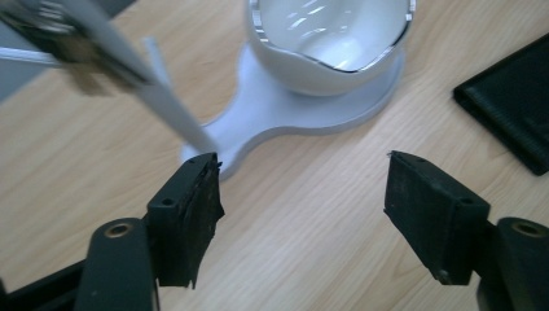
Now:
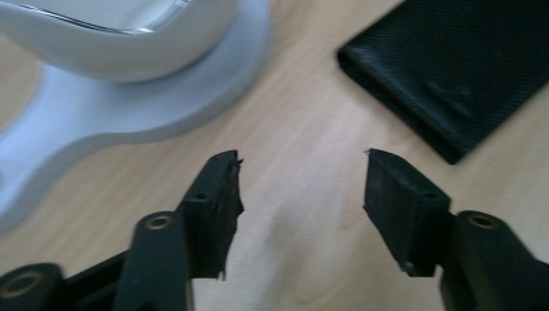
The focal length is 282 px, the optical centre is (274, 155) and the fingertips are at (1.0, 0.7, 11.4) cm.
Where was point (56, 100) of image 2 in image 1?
[251, 97]
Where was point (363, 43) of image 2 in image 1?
[476, 85]
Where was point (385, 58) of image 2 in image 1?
[492, 98]
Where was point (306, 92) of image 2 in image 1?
[427, 114]
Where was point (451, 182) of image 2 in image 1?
[534, 188]
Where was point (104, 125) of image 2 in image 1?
[287, 119]
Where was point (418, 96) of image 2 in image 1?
[516, 127]
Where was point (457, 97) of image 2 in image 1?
[547, 131]
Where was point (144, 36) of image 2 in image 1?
[350, 74]
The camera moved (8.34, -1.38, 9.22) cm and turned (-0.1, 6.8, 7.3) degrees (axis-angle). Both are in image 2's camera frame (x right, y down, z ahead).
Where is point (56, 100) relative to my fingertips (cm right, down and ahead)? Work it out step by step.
Same point in image 1: (251, 97)
Lens distortion: small
Without the rotation = (251, 97) rotated by (0.1, -6.8, -7.3) degrees = (209, 101)
Shift in x = 209 - 56 = 153 px
Pixels from centre = 209 - 274 = -65 px
Depth = (focal length * move right - pixels from centre * move ahead) / shift = (282 * 8.34 - (-65) * 9.22) / 153 = (2351.88 - (-599.3)) / 153 = 2951.18 / 153 = 19.3 cm
Right of the camera: about -15.1 cm
Down from the camera: about -3.8 cm
Offset = (right, down, depth) - fingertips = (-15.1, -3.8, 19.3) - (1.0, 0.7, 11.4) = (-16.1, -4.5, 7.9) cm
Between the fingers? no
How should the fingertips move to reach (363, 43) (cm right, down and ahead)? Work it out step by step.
Same point in image 1: (476, 85)
Lens distortion: small
Without the rotation = (476, 85) rotated by (0.1, -6.8, -7.3) degrees = (420, 68)
Shift in x = 420 - 363 = 57 px
Pixels from centre = 420 - 274 = 146 px
Depth = (focal length * move right - pixels from centre * move ahead) / shift = (282 * 8.34 - 146 * 9.22) / 57 = (2351.88 - 1346.12) / 57 = 1005.76 / 57 = 17.6 cm
Right of the camera = (x - centre x) * depth / focal length = (363 - 274) * 17.6 / 282 = 5.6 cm
Down from the camera = (y - centre y) * depth / focal length = (43 - 155) * 17.6 / 282 = -7.0 cm
Offset = (right, down, depth) - fingertips = (5.6, -7.0, 17.6) - (1.0, 0.7, 11.4) = (4.6, -7.7, 6.2) cm
Between the fingers? no
